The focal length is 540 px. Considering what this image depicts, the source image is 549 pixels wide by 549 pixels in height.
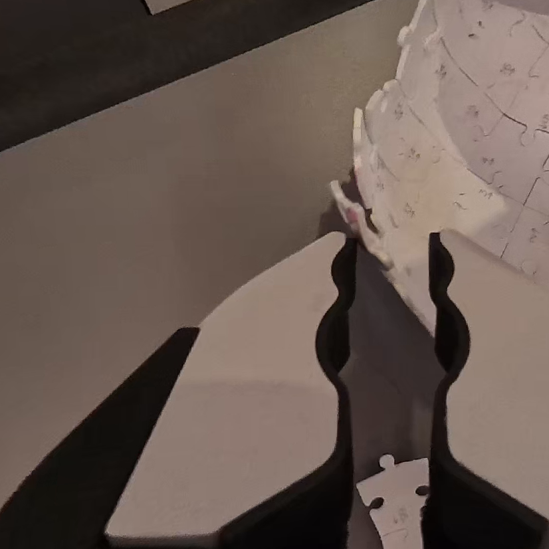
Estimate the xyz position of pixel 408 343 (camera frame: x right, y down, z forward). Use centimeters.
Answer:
(5.4, 2.7, 20.1)

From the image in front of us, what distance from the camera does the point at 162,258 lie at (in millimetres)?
211

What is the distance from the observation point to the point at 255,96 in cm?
20.7

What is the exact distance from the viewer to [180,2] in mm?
210

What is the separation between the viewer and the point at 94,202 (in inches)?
8.38

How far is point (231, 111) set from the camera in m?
0.208

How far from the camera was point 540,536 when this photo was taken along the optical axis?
57mm

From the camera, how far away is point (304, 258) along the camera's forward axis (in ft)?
0.377

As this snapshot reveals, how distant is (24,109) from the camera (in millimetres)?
215

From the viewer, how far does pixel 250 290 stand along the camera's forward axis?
0.353ft
